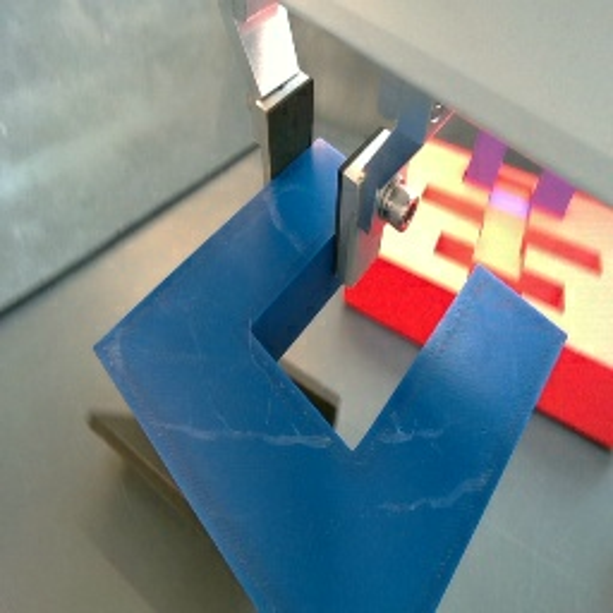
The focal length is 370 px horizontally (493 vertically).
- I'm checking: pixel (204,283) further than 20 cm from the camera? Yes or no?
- no
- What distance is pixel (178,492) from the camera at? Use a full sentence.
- Pixel (178,492) lies at roughly 18.8 cm from the camera.
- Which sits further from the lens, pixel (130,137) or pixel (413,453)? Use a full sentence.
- Of pixel (413,453) and pixel (130,137), the camera is farther from pixel (130,137).
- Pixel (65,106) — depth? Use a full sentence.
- The distance from the camera to pixel (65,106) comes out to 36.5 cm.
